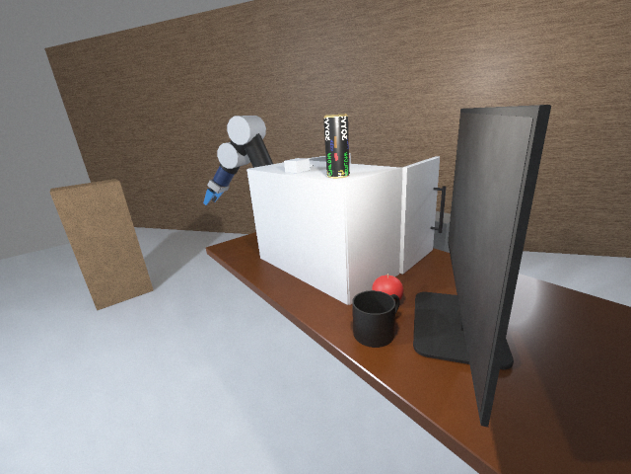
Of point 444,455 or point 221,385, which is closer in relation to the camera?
point 444,455

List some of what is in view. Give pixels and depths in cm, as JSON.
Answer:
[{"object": "can", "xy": [336, 145], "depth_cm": 65.1}, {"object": "mug", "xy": [375, 325], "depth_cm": 58.0}, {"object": "monitor", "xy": [484, 243], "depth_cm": 39.6}, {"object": "block", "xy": [297, 165], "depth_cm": 78.2}]

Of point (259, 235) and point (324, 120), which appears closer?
point (324, 120)

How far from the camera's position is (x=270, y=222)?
2.984ft

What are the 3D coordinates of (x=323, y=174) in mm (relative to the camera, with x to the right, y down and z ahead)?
(21, -155, 745)

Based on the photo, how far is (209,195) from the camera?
4.101 ft

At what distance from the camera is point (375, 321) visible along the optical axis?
0.576 m

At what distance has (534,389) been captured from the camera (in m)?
0.486

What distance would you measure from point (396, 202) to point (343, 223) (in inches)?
7.46

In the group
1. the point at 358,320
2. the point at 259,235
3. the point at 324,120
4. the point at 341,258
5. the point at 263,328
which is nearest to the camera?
the point at 358,320

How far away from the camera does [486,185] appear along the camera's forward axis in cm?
40.4

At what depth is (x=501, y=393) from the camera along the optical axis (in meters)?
0.484

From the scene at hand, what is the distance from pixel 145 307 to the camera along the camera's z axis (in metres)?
2.543

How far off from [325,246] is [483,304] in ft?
1.335

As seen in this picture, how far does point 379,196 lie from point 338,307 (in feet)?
0.937

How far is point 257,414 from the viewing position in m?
1.537

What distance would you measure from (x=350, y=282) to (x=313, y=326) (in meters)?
0.135

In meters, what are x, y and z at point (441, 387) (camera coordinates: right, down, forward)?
(0.209, 0.251, 0.502)
